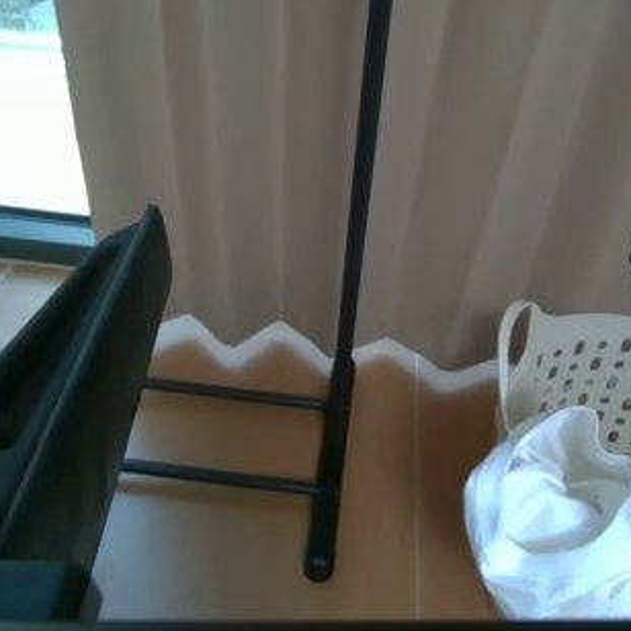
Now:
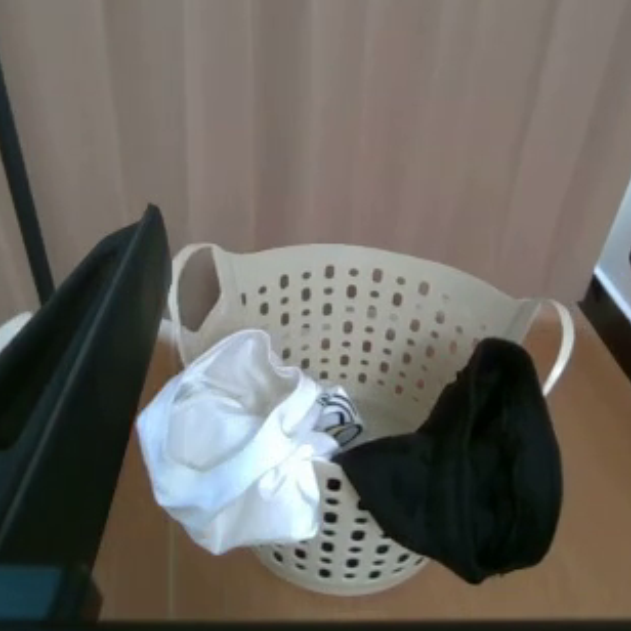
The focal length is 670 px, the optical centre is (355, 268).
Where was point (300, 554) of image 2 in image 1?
out of view
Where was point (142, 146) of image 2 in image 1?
[440, 184]
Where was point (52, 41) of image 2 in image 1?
[391, 75]
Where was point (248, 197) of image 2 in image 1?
[530, 250]
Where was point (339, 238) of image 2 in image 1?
[613, 306]
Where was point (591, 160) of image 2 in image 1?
out of view
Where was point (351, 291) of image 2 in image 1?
out of view
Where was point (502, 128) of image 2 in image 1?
out of view
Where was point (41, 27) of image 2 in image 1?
[387, 60]
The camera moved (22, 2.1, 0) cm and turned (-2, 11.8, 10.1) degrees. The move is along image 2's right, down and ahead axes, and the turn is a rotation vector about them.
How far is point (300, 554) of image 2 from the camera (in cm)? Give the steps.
In image 1: out of view, so can't triangulate
Depth by eye ~ 80.6 cm
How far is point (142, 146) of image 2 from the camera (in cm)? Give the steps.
In image 1: (440, 184)
Lens distortion: small
With the camera's turn undone = (440, 184) rotated by (2, -11.8, -10.1) degrees = (284, 159)
Disparity in x = 284 - 142 = 142 px
Pixels from centre = 284 - 355 = -71 px
Depth = (focal length * move right - pixels from centre * move ahead) / disparity = (670 * 22 - (-71) * 0) / 142 = (14740 - 0) / 142 = 14740 / 142 = 103.8 cm
